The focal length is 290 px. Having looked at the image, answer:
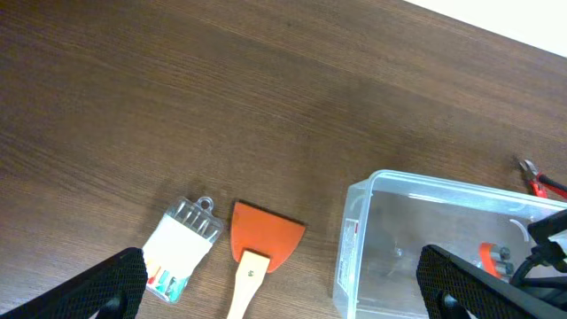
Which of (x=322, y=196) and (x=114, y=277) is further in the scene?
(x=322, y=196)

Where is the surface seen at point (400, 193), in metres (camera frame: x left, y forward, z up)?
(-0.164, 0.408, -0.048)

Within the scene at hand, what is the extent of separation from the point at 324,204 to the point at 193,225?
172 mm

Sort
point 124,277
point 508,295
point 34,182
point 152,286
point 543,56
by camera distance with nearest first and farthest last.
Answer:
point 508,295, point 124,277, point 152,286, point 34,182, point 543,56

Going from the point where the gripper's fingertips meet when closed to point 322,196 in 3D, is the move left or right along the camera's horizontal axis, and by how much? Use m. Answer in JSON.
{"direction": "right", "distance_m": 0.054}

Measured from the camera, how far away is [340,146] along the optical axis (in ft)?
1.341

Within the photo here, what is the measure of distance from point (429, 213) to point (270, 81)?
11.60 inches

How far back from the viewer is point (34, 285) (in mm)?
338

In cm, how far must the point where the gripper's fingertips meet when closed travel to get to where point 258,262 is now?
27.9

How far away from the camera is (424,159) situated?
421mm

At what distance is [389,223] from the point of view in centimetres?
40.1

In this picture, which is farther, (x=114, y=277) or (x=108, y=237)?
(x=108, y=237)

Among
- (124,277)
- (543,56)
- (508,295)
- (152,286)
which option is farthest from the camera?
(543,56)

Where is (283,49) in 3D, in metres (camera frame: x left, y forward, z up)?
(0.002, 0.420, 0.162)

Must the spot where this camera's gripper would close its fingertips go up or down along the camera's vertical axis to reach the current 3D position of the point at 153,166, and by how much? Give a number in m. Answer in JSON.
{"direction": "up", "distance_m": 0.026}

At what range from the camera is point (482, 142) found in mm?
437

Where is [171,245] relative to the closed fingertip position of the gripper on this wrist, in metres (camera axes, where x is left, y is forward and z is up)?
(0.130, 0.236, -0.064)

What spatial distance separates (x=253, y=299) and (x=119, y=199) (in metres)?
0.214

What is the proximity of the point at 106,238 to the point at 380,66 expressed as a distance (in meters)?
0.445

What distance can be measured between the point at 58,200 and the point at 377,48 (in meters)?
0.486

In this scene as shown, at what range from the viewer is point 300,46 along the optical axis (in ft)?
1.390

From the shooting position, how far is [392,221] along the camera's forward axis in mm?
402

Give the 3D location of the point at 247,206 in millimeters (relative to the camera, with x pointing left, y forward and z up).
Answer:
(48, 376, -60)

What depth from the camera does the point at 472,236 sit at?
41.3 centimetres

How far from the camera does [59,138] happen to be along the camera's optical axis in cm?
36.6

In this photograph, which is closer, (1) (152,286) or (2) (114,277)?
(2) (114,277)

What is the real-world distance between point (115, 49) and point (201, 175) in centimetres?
21.2
